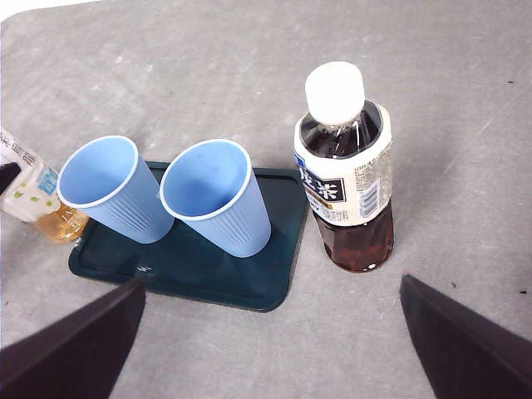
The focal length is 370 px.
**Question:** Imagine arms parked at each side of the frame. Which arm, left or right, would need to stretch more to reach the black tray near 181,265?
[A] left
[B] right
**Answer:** B

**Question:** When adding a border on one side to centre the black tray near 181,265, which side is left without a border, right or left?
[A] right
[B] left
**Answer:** A

